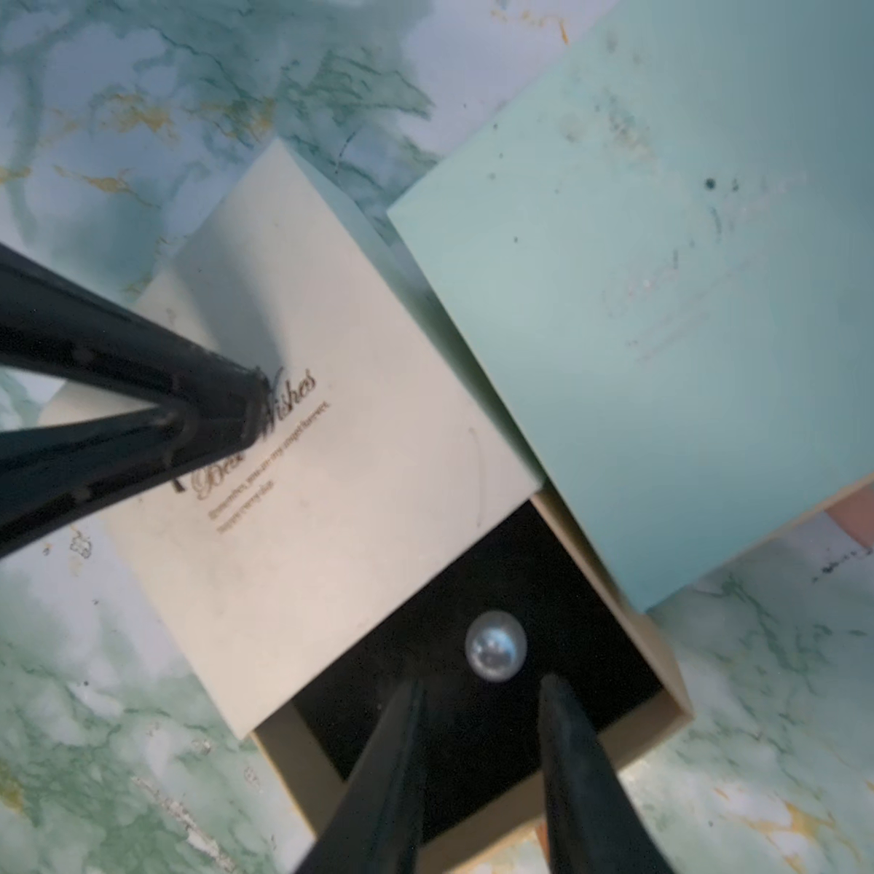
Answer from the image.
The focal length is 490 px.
Q: Determine whether the mint-green box at (765, 264) is positioned to the right of the gripper in the frame. True or false?
A: true
Q: Please state the horizontal and vertical adjustment that aligns the gripper's axis with the cream drawer-style jewelry box at (349, 454).
A: To point right at the cream drawer-style jewelry box at (349, 454), I need to shift 2.7cm to the left and 3.5cm up.
Q: In the direction the gripper is pointing, how far off is the cream drawer-style jewelry box at (349, 454)?
A: Counting only the direction the gripper points, the cream drawer-style jewelry box at (349, 454) is ahead of the jaw tips by 3.1cm.
Q: Is the mint-green box at (765, 264) higher or lower than the gripper's aim point in the wrist camera, and by what distance?
A: Looking through the wrist camera, the vertical separation between the gripper's forward line and the mint-green box at (765, 264) is 7.3cm up.
